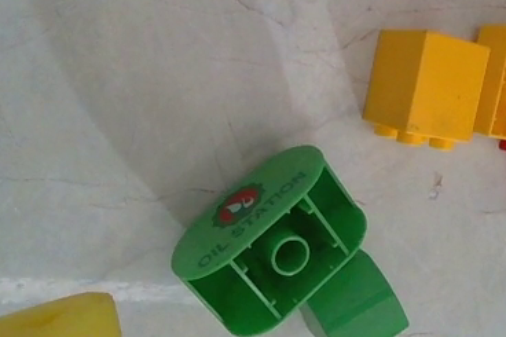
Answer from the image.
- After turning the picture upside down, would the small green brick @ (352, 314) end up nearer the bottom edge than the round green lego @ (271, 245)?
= no
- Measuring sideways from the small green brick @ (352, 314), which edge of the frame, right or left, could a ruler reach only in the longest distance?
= left
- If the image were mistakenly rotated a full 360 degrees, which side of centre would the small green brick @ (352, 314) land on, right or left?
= right
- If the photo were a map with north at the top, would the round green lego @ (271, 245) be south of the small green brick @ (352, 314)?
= no
